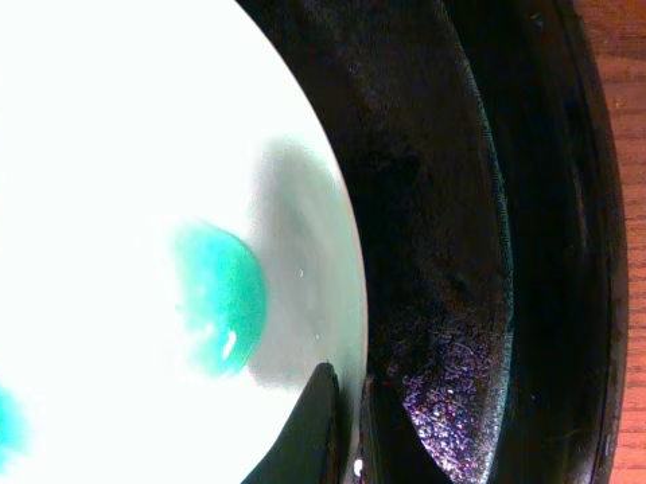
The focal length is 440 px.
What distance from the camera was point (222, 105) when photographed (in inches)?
3.96

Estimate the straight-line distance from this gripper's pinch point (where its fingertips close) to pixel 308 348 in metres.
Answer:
0.01

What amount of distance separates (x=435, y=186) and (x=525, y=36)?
0.130 ft

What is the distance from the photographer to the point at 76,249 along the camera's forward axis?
0.360 feet

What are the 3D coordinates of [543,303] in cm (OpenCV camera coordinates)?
(5.4, 1.5, 10.5)

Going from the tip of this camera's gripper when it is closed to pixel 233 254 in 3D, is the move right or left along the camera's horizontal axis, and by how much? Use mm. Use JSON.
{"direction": "left", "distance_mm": 25}

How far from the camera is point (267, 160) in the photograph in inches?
3.96

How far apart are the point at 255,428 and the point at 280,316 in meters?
0.03

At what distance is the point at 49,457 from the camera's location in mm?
119

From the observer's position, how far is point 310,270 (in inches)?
4.00

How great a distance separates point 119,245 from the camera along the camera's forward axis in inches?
4.25

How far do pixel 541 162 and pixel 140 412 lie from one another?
0.383ft

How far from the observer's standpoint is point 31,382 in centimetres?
11.6

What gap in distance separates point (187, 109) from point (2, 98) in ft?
0.15

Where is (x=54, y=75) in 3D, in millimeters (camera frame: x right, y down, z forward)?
(-63, -39, 105)

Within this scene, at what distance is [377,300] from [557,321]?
0.04m

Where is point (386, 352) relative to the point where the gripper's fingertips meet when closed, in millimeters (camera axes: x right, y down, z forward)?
(12, -7, 14)

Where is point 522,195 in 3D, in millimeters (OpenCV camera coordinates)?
(48, -11, 103)

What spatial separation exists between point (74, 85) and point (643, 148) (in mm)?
136

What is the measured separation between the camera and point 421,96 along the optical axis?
103mm

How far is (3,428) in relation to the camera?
0.12 m
